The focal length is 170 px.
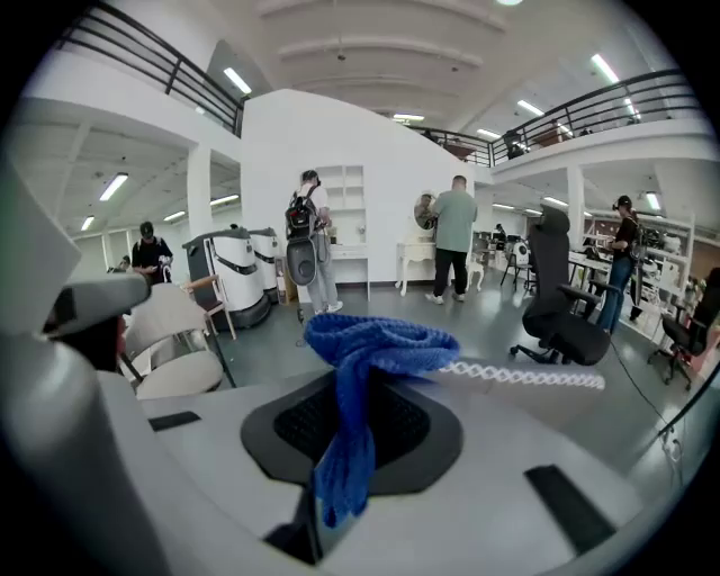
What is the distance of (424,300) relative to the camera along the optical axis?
7.127 ft

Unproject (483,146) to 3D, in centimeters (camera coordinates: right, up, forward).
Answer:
(312.5, 357.4, 305.7)

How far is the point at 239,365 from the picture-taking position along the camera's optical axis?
1.132 meters

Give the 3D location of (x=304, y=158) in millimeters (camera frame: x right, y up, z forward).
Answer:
(-827, 1860, 2060)

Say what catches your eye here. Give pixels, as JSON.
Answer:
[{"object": "blue cloth", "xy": [362, 343]}]

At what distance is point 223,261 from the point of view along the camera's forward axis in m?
1.383

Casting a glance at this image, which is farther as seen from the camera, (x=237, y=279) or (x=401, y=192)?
(x=401, y=192)

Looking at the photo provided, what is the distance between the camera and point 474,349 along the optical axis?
3.997ft

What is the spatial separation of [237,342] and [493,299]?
3146 mm

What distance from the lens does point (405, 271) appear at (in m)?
2.321

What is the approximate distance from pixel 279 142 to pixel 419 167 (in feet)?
7.102

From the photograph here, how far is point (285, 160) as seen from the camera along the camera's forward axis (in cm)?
206.0

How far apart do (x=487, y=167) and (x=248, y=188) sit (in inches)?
207.89

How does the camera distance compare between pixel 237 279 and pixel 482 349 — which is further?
pixel 237 279

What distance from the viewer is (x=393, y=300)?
224.3 centimetres

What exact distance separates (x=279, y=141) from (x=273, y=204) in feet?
3.332

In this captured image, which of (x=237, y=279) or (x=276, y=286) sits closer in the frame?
(x=237, y=279)

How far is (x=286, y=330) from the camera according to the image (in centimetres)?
163.8
